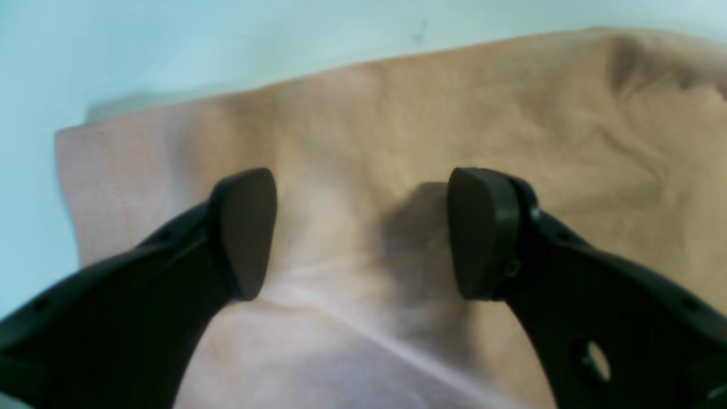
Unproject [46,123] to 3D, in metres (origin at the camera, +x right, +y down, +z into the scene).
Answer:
(-0.153, -0.040, 0.143)

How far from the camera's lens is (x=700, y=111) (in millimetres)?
127

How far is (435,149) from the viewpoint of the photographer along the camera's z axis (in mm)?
133

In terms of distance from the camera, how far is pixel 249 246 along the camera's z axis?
9.3 cm

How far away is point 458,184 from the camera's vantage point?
10.1cm

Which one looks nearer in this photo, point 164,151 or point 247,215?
point 247,215

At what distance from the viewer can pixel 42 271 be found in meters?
0.130

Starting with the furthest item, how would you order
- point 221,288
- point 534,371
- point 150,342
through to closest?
point 534,371, point 221,288, point 150,342

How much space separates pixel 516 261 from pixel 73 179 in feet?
0.601

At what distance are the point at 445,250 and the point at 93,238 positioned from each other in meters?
0.151

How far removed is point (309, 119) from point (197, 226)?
7.2cm

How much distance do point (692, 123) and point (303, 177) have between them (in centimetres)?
16.6

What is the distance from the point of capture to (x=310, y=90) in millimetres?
131

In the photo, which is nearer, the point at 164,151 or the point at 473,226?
the point at 473,226

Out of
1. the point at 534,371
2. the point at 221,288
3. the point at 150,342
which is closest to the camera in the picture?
the point at 150,342

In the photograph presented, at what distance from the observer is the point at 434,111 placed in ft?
0.435

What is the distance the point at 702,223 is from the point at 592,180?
46 mm

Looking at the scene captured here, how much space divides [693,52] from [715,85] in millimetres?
17

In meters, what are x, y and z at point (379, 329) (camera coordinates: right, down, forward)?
(0.004, 0.048, 0.121)

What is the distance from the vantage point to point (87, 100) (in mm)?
143

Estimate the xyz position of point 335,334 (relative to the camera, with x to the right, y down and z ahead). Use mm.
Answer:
(-13, 50, 122)

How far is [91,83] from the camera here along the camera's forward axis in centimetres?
14.5

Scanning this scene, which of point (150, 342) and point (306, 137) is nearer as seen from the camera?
point (150, 342)
